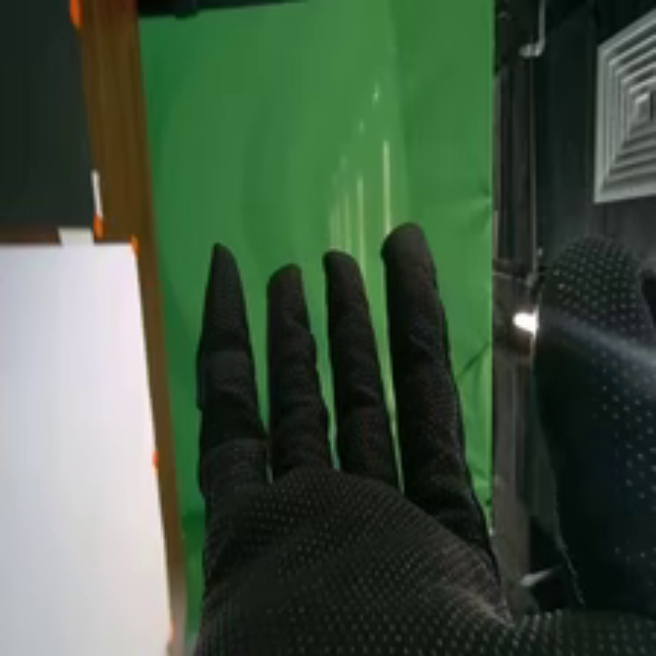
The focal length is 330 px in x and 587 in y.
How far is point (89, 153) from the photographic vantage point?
1.102 ft

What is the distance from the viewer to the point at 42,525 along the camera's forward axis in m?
0.253

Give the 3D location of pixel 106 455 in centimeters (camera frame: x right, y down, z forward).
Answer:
(-23.0, 7.5, 33.6)

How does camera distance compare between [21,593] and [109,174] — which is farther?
[109,174]

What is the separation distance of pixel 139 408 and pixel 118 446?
2.08 inches

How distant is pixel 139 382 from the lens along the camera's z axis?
411 millimetres

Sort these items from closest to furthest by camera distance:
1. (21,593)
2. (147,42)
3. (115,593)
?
(21,593)
(115,593)
(147,42)

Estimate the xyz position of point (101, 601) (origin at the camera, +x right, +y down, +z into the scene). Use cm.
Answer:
(-22.2, 15.0, 31.6)

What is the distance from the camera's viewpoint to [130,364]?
0.391 m

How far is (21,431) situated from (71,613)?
0.102 m

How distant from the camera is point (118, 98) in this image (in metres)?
0.403

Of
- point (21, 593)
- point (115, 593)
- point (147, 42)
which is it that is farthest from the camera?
point (147, 42)

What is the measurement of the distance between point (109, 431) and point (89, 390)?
3.9 cm

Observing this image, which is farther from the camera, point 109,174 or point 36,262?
point 109,174

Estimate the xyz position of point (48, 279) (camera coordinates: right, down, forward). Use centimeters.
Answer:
(-23.3, -2.1, 27.1)

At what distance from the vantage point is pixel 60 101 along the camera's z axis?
297 millimetres

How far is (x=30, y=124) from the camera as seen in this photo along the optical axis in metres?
0.261

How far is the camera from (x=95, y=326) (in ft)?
1.077

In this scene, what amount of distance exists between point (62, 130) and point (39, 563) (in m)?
0.208

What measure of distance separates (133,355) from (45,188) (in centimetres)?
15.4

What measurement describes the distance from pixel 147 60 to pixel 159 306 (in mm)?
221

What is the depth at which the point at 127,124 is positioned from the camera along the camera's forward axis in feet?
1.377
